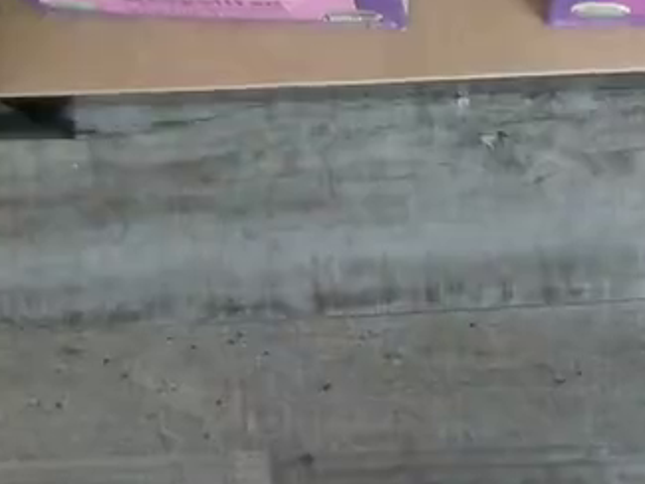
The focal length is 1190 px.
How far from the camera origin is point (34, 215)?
0.548 metres

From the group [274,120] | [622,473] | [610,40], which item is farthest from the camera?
[274,120]

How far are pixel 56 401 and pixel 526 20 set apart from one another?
26.2 cm

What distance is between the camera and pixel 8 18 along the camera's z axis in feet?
1.569

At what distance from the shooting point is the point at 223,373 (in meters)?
0.530

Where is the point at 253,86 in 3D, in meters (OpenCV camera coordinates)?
(-0.026, -0.059, 0.468)

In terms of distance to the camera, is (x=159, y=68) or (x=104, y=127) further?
(x=104, y=127)

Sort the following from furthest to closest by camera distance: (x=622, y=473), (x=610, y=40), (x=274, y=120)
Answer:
(x=274, y=120) > (x=622, y=473) > (x=610, y=40)

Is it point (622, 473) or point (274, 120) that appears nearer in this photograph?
point (622, 473)

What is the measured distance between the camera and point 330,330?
52.5 cm

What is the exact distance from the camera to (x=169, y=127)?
0.543 meters

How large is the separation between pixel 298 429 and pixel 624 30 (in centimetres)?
21.6

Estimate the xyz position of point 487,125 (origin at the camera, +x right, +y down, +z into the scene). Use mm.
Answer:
(72, -51, 523)

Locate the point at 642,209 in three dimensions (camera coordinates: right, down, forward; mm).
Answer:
(138, -14, 511)

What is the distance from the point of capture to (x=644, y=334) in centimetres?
50.6

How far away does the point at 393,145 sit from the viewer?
528 mm

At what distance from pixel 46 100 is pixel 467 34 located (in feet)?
0.615

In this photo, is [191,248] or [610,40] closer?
[610,40]

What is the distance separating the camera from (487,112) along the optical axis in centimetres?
52.4

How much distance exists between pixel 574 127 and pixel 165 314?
0.197 meters

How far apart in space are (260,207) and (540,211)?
0.404ft

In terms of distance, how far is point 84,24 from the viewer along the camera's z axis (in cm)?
47.5

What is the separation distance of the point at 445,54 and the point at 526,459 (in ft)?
0.580
